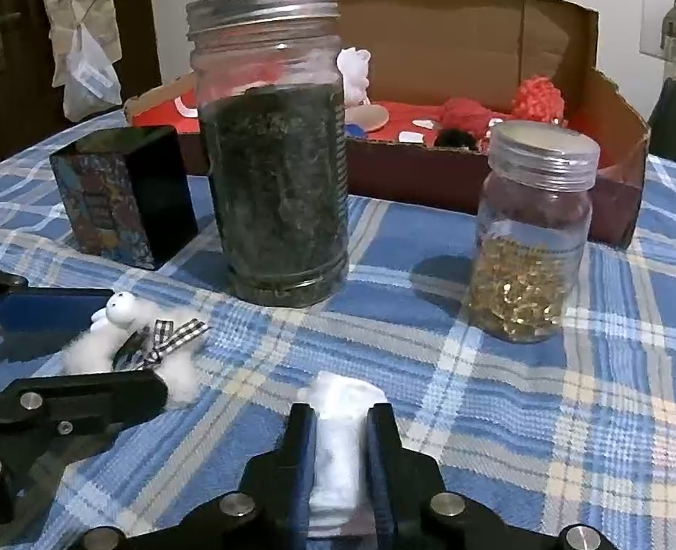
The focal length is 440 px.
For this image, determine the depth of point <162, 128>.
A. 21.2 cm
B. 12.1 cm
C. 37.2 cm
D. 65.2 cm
A
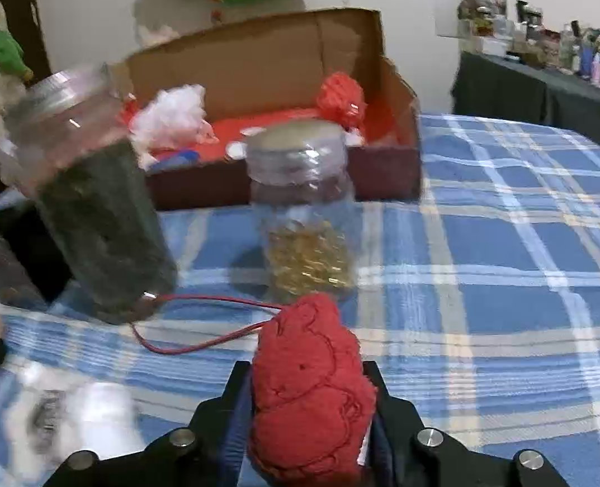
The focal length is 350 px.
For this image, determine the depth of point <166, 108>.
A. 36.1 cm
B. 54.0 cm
A
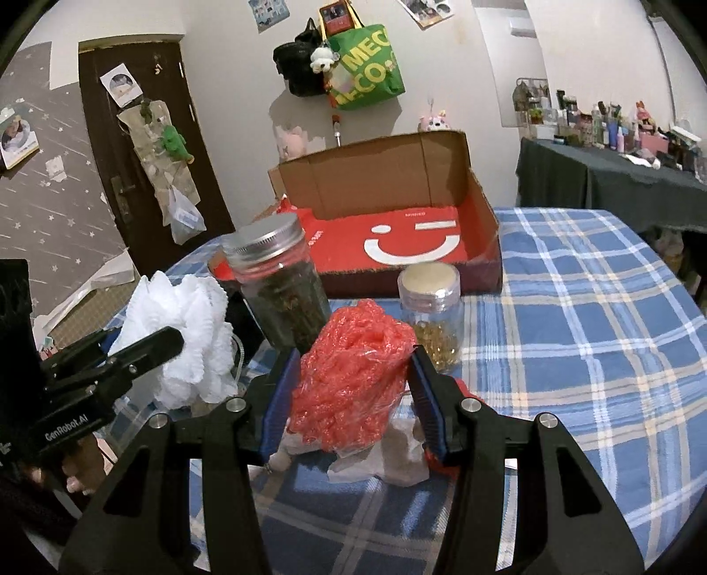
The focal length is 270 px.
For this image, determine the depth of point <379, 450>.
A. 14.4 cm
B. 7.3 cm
A
